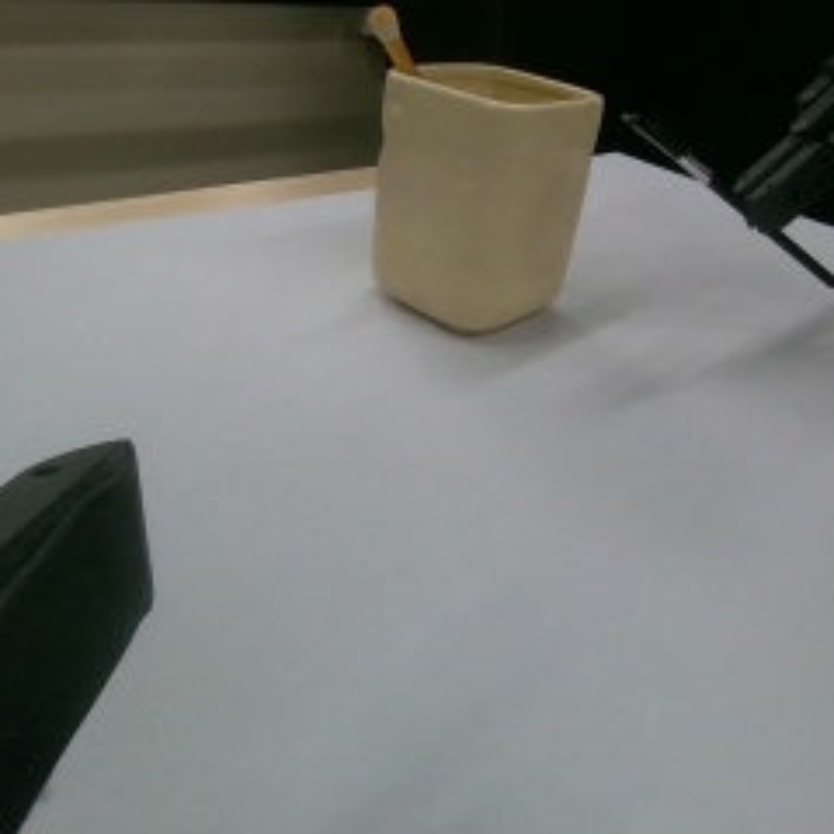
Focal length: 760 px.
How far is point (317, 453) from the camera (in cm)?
28.0
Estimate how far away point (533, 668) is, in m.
0.210
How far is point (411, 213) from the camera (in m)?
0.354
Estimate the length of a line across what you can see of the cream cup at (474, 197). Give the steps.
Real size ≈ 9.7 cm
Edge pixels: (380, 191), (581, 205)
Size in the image = √((581 - 380)² + (205 - 191)²) = 201 px
